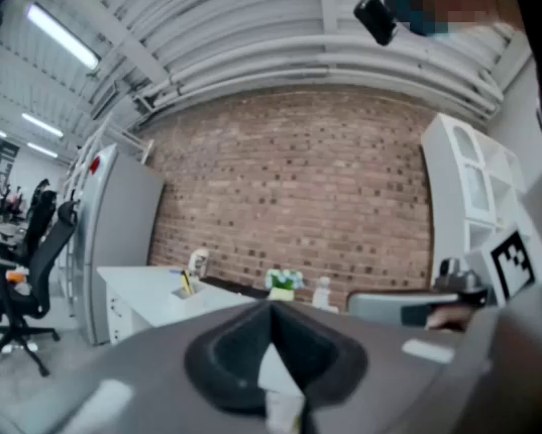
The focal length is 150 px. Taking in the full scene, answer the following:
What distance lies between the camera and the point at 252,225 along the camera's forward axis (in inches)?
38.12

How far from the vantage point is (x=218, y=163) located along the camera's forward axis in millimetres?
1157

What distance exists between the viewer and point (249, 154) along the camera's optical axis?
1.097 meters

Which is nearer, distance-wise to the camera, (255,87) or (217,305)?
(217,305)

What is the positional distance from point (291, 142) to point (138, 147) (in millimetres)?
1673

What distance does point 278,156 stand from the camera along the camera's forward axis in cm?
103.5

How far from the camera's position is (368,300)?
4.49 inches

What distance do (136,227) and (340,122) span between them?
5.795ft

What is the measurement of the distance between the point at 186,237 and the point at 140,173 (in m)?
0.644

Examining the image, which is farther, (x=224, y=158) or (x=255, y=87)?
(x=255, y=87)

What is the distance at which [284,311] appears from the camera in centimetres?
9.5

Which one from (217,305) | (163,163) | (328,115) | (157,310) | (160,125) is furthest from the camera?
(160,125)

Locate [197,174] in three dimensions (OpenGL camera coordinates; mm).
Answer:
(-620, 369, -1192)

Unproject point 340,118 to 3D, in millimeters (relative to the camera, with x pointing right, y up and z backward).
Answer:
(524, 749, -990)

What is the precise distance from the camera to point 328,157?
0.946 m

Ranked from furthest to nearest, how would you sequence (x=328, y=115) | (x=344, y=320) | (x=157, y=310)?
(x=328, y=115), (x=157, y=310), (x=344, y=320)

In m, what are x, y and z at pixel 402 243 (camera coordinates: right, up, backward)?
(0.773, -0.148, -0.726)

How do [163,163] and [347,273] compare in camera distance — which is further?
[163,163]

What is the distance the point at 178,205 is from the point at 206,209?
1.051ft

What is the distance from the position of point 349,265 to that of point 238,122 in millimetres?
1393

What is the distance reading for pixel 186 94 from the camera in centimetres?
127.2

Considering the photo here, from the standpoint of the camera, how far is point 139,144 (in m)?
1.327

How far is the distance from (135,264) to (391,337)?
1517mm
